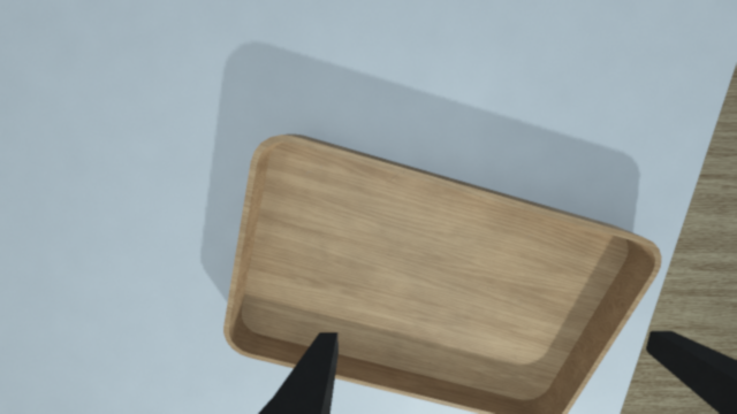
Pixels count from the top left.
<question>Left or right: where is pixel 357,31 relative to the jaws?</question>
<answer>Left</answer>
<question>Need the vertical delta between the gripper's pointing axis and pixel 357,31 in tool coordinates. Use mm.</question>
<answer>Up 137 mm</answer>
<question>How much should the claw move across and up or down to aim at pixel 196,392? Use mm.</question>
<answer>Left 217 mm; down 187 mm</answer>
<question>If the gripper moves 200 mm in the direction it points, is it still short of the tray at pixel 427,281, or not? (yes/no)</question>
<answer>No</answer>
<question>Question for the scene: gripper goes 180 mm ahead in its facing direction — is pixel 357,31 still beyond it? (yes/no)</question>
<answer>No</answer>
